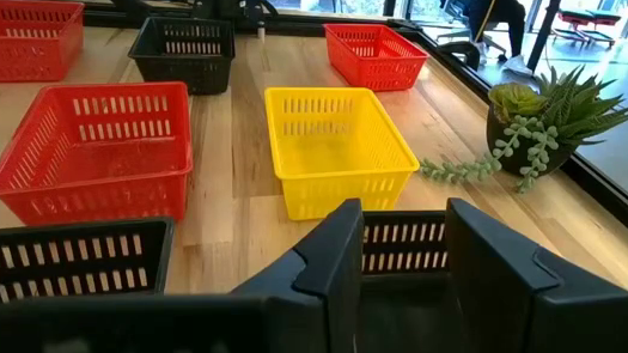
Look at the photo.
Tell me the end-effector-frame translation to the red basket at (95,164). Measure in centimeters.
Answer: The hand-frame displacement from the fingertips to the red basket at (95,164) is 26.0 centimeters left, 8.0 centimeters down and 22.3 centimeters forward.
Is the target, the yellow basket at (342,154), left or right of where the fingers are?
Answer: That's left.
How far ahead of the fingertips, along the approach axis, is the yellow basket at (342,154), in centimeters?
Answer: About 29.4 centimeters.
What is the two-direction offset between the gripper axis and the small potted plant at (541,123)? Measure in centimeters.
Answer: The gripper should go 15.9 centimeters right and 5.8 centimeters down.
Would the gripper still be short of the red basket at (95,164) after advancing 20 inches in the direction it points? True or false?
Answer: False
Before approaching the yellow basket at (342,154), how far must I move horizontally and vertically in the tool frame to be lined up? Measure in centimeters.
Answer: To center the yellow basket at (342,154) on the tool axis, the gripper moves 4.2 centimeters left and 9.8 centimeters down.
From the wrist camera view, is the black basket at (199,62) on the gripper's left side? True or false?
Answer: True
